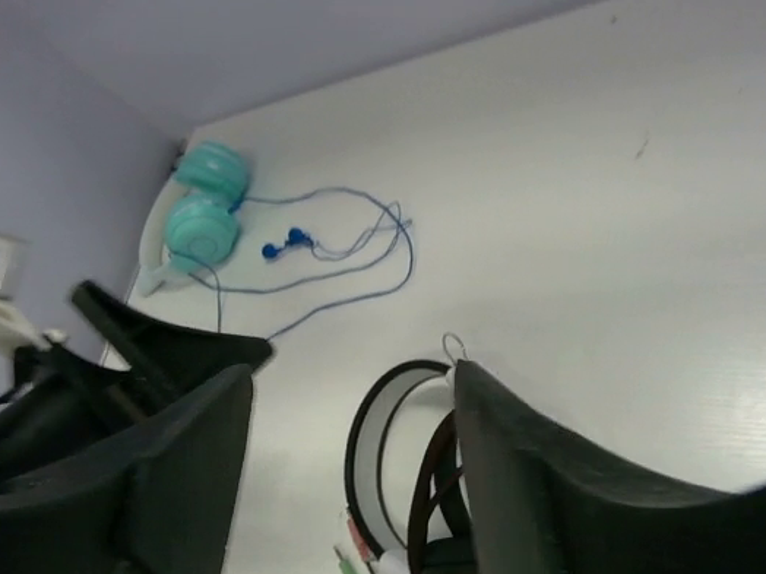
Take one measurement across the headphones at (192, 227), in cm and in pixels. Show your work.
True size ≈ 18.2 cm
Edge pixels: (171, 282), (225, 147)
Apparent size = √((225 - 171)² + (282 - 147)²) = 145 px
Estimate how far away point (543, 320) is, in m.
0.447
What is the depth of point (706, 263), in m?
0.397
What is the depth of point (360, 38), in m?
0.666
